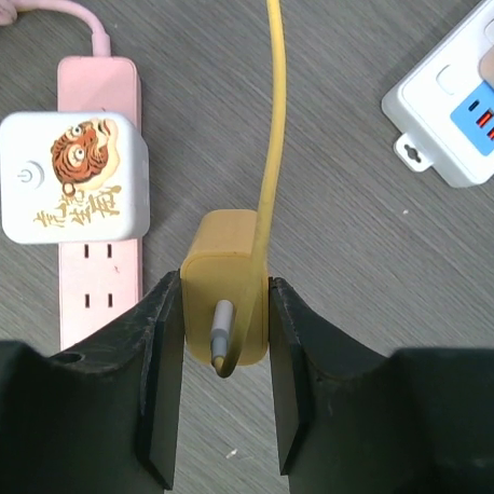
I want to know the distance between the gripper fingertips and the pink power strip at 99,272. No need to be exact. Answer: Roughly 4 inches.
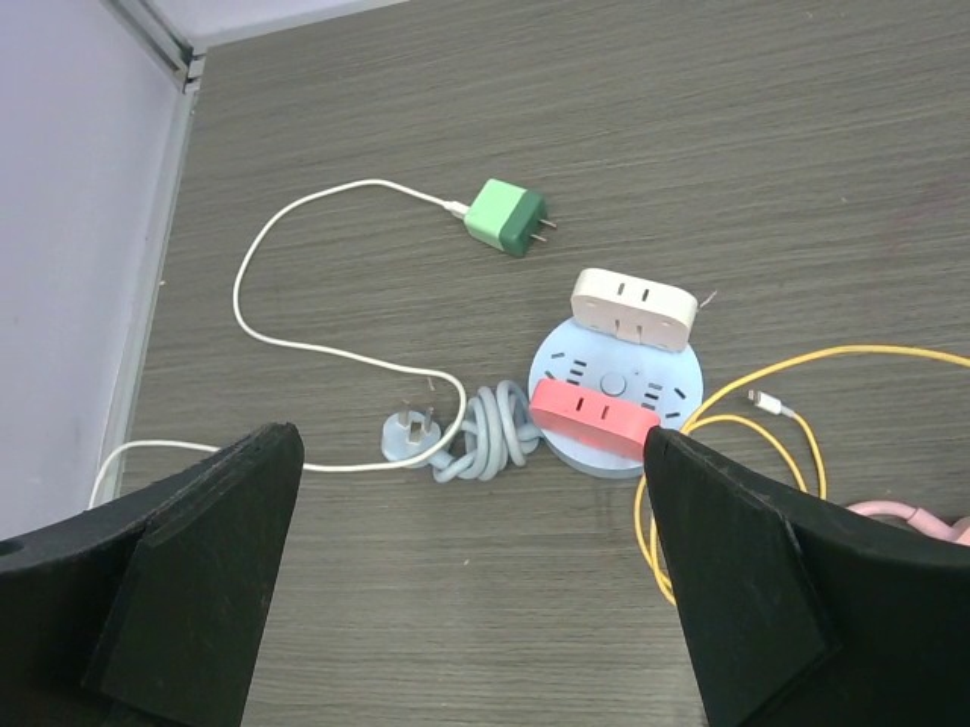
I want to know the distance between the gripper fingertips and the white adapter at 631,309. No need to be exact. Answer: Roughly 7 inches.
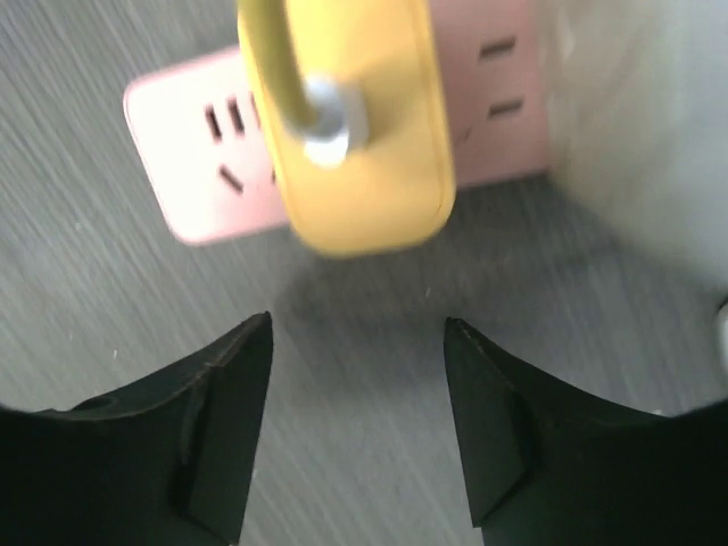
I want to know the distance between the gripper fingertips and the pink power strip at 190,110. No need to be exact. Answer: Roughly 3 inches.
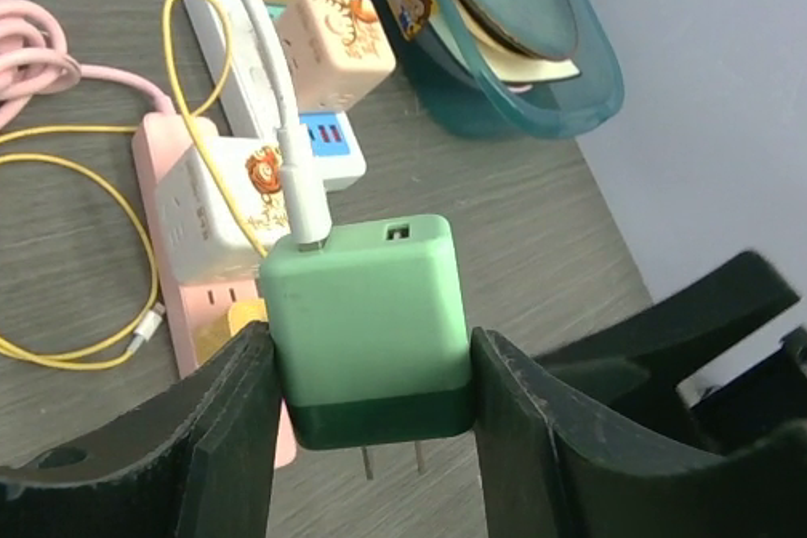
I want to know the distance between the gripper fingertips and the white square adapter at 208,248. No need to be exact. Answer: Roughly 6 inches.
